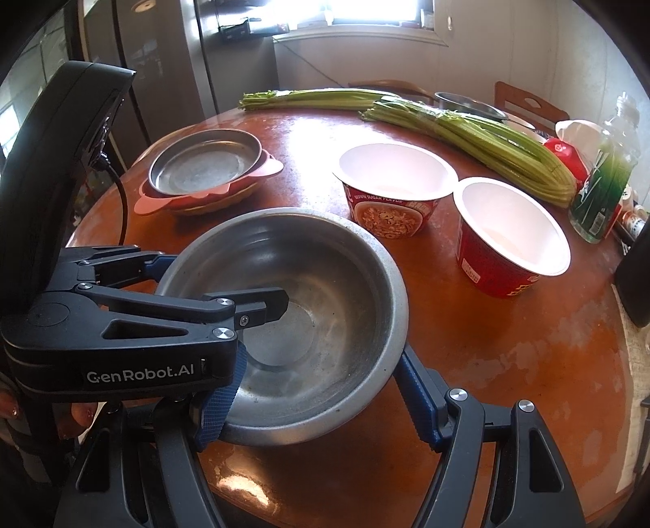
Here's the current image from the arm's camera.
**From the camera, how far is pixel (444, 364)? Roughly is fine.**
0.14 meters

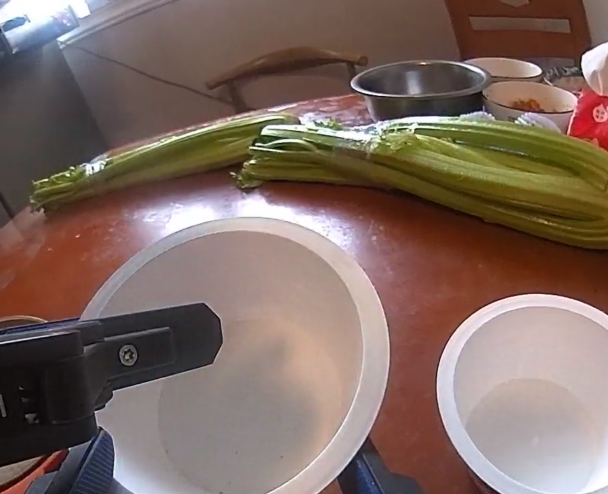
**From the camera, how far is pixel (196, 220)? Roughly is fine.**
0.43 meters

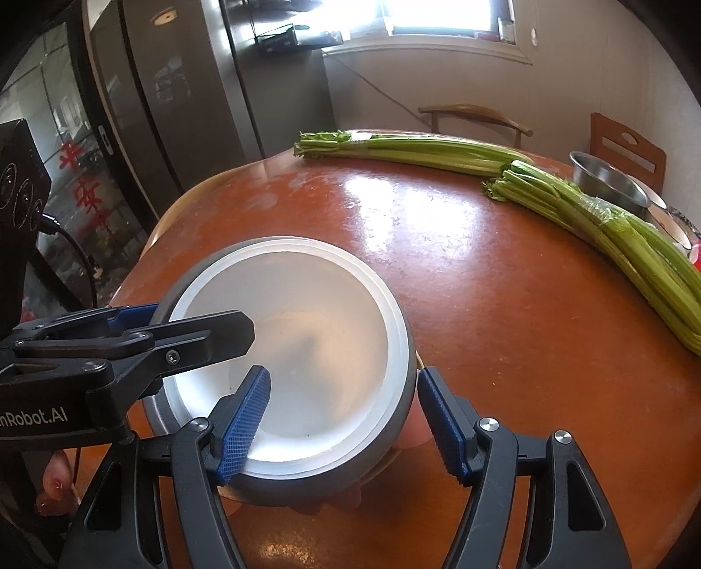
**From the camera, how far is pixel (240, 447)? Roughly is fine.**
0.08 meters

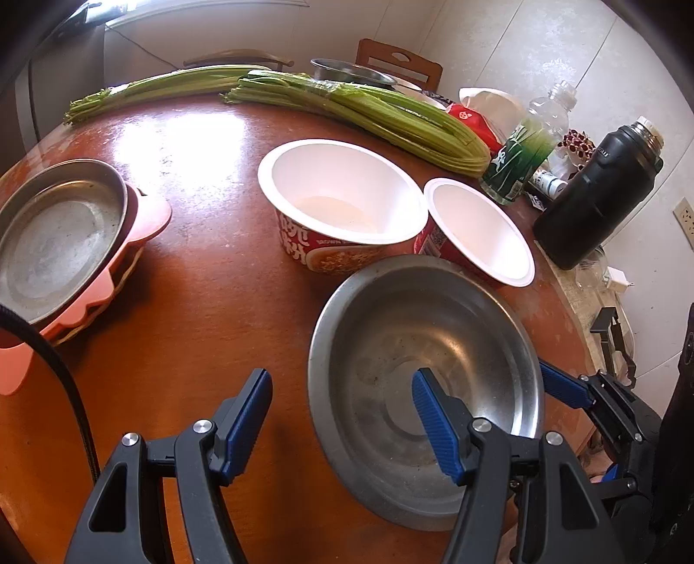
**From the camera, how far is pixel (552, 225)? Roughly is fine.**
0.29 meters

